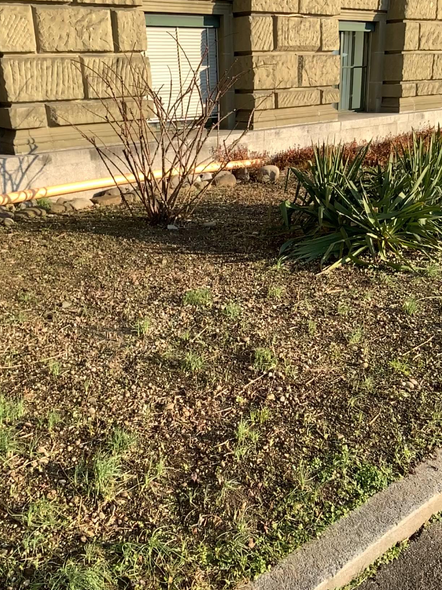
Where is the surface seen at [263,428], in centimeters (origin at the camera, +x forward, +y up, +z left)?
(245, -57, -18)

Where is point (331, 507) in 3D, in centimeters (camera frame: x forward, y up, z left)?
(202, -74, -39)

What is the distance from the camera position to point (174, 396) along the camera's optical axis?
106 inches

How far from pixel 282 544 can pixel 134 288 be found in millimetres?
2385

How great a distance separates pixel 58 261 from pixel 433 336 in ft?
9.10

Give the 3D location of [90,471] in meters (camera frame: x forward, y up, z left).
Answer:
(2.16, -0.66, 0.49)

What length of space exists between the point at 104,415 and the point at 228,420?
21.5 inches

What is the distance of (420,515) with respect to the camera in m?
2.04

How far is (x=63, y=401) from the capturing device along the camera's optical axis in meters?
2.61

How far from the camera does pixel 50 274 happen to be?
4.15 metres

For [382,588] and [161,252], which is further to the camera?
[161,252]

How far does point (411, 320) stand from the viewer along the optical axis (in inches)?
134

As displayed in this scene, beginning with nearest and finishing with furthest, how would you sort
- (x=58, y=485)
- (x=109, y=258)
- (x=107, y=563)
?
1. (x=107, y=563)
2. (x=58, y=485)
3. (x=109, y=258)

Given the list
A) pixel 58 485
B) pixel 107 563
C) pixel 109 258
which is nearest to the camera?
pixel 107 563

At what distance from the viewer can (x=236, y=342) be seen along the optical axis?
126 inches

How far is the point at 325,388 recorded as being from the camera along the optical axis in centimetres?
275

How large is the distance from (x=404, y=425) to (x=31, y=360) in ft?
6.06

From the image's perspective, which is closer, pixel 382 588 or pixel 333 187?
pixel 382 588

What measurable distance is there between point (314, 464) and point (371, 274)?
217cm

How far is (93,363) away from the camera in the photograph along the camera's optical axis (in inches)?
117

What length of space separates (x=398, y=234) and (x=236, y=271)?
140 cm

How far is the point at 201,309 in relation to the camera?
361 cm
